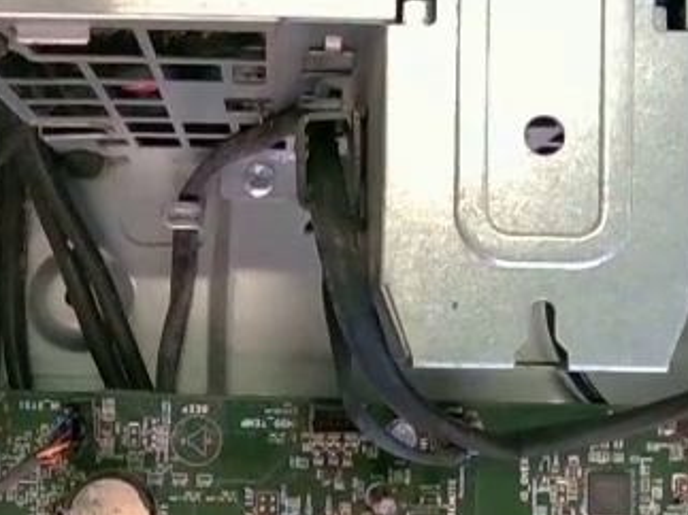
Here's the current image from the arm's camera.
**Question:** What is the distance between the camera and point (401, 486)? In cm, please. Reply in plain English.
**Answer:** By my estimate, point (401, 486) is 20.6 cm from the camera.

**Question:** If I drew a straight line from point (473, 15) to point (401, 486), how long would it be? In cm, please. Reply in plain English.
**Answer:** A straight line from point (473, 15) to point (401, 486) would be 11.7 cm long.

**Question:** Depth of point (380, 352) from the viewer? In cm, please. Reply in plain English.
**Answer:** Seen from the camera, point (380, 352) lies at a depth of 14.3 cm.

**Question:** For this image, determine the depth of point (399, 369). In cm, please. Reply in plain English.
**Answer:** Measured from the camera, point (399, 369) is 14.7 cm away.

